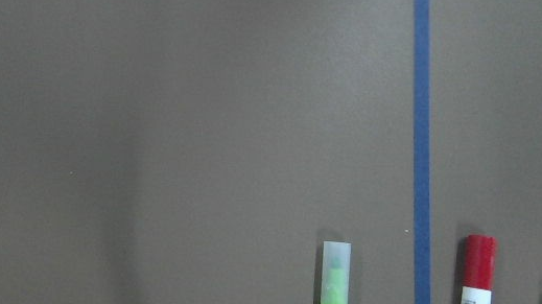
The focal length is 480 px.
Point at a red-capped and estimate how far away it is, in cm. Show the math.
Position in the image: (480, 247)
Edge pixels: (476, 287), (482, 235)
Apparent span = √((482 - 476)² + (287 - 235)²) = 52 px
Actual span ≈ 3.1 cm
Depth = focal length × actual span / apparent span = 480 × 3.1 / 52 = 28.6 cm
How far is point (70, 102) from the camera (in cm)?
28.6
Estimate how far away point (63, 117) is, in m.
0.285
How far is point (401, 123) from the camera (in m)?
0.300
